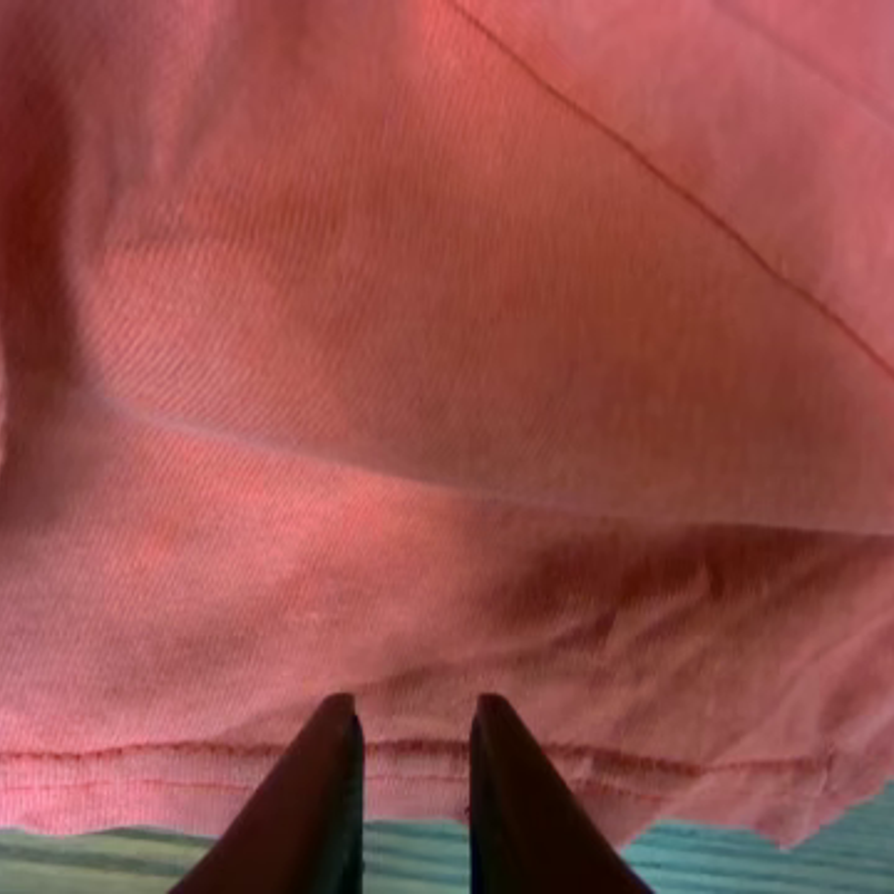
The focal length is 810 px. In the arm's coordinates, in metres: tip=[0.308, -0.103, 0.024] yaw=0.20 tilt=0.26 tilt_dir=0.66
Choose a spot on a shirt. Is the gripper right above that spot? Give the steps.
Shirt: pixel (448, 373)
Going straight down, the gripper lands at: (373, 608)
Gap right in the picture ≈ 0.009 m
Gap up in the picture ≈ 0.038 m
Picture right, in the arm's axes = (cos(yaw), sin(yaw)) = (cos(0.20), sin(0.20)) = (0.980, 0.199)
Picture up, in the arm's axes = (-sin(yaw), cos(yaw)) = (-0.199, 0.980)
Move = gap right × picture right + gap up × picture up = 0.009 × (0.980, 0.199) + 0.038 × (-0.199, 0.980) = (0.001, 0.039) m
Target = tip + move = (0.308, -0.103) + (0.001, 0.039) = (0.309, -0.064) m
Distance to move = √(0.001² + 0.039²) = 0.039 m
Lined up (within 0.02 m)? 0.039 ≥ 0.02, so no
